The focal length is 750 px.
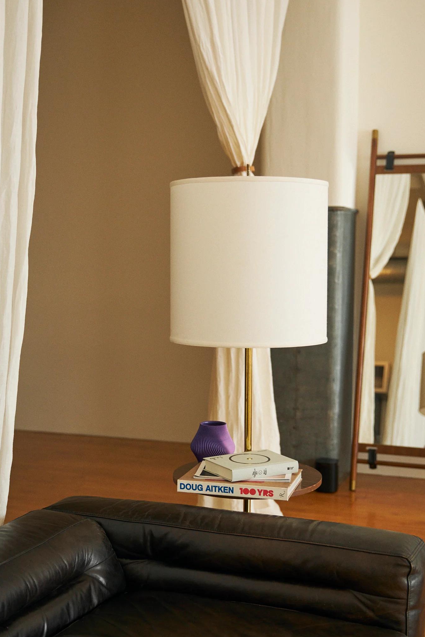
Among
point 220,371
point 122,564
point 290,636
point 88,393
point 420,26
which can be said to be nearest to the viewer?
point 290,636

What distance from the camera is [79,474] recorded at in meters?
4.53

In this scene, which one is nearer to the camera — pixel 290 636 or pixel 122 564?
pixel 290 636

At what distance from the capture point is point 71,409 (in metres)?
5.74

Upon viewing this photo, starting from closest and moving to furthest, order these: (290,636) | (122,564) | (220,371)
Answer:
(290,636), (122,564), (220,371)

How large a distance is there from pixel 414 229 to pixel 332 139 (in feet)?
2.27

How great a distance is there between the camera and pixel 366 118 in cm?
451

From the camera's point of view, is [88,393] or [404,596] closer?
[404,596]

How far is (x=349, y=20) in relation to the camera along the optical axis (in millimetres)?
4374

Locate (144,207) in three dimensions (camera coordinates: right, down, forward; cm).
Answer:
(-50, -81, 552)

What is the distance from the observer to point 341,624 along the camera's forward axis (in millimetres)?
1729

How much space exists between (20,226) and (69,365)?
3633 millimetres

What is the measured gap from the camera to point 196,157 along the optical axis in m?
5.40

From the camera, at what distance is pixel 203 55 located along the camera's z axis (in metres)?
3.30

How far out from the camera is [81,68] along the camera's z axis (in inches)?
224

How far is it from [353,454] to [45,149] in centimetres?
328

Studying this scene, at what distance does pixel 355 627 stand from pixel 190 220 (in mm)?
1113

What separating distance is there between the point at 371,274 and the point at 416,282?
26 centimetres

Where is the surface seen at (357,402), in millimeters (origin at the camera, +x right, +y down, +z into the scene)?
(845, 492, 4381)

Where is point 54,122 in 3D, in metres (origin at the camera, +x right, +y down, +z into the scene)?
(-1.20, -1.49, 5.76)

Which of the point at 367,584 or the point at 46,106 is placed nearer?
the point at 367,584

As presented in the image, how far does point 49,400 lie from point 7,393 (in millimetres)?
3668

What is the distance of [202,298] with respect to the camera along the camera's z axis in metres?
2.06
